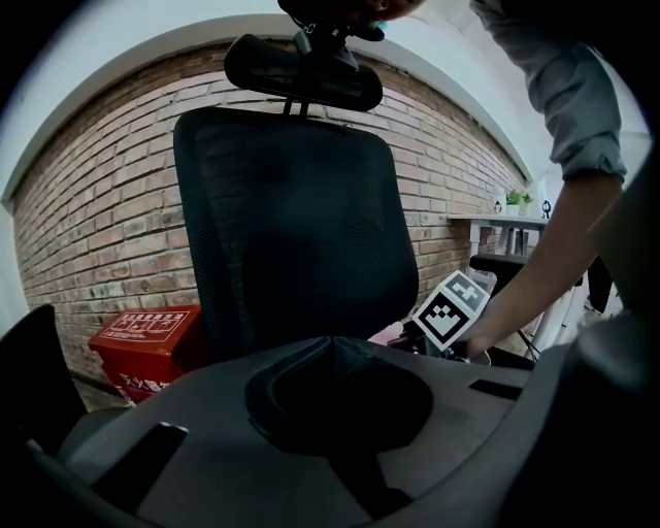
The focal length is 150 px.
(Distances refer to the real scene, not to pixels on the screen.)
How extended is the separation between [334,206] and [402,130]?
1.805 ft

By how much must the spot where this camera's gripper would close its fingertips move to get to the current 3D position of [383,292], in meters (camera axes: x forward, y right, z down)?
(0.242, 0.119, 0.018)

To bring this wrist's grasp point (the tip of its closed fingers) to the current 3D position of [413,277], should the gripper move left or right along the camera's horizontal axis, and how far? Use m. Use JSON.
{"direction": "right", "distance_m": 0.221}

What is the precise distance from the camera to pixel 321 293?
29.2 centimetres

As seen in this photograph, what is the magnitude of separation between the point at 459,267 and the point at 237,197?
1041 mm

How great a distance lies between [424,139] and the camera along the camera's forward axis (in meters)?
0.535

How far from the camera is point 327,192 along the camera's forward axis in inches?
12.68

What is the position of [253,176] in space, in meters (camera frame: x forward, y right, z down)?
(0.262, -0.148, -0.166)

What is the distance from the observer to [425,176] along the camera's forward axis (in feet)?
1.851

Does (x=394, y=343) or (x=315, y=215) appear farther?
(x=315, y=215)

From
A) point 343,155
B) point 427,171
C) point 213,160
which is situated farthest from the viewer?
point 427,171

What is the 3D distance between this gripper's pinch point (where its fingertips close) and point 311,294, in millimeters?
181

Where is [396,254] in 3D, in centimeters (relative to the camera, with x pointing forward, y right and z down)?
(37.5, 17.0, -2.0)

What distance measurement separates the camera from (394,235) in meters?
0.380

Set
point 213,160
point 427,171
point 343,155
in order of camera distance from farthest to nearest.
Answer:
1. point 427,171
2. point 343,155
3. point 213,160

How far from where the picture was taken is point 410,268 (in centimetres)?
39.0

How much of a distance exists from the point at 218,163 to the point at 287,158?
14.2 cm

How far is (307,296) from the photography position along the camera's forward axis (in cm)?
28.3

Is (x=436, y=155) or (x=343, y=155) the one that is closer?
(x=343, y=155)

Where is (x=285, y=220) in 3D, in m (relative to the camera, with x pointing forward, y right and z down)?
(0.282, -0.084, -0.080)

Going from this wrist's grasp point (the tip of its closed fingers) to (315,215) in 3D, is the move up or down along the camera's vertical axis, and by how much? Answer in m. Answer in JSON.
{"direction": "up", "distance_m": 0.149}

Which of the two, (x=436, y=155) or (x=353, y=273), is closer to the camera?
(x=353, y=273)

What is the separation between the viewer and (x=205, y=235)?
8.65 inches

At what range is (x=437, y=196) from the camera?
1.975ft

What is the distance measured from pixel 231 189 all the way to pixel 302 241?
169 mm

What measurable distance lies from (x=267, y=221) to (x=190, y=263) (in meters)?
0.329

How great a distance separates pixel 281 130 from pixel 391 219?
349 millimetres
